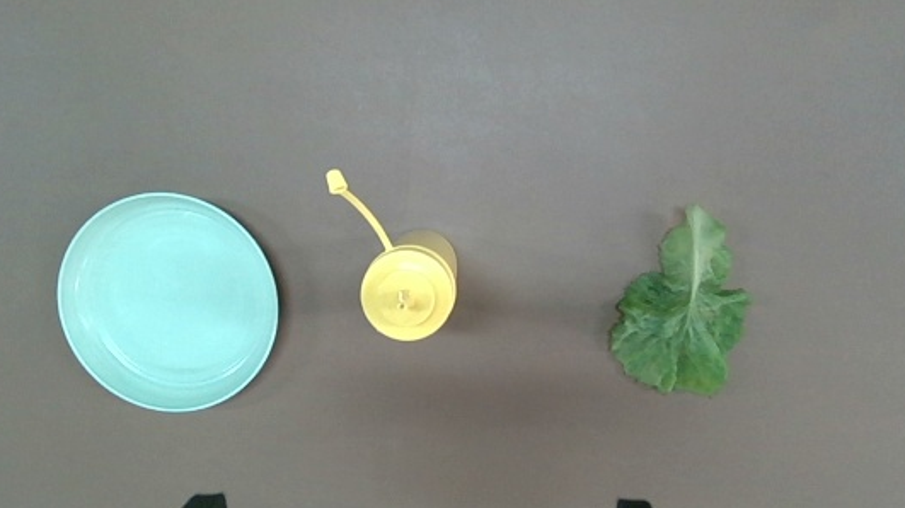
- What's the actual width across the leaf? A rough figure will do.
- Approx. 11 cm.
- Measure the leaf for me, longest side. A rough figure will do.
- Approx. 16 cm.
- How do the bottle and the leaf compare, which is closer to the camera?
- The bottle.
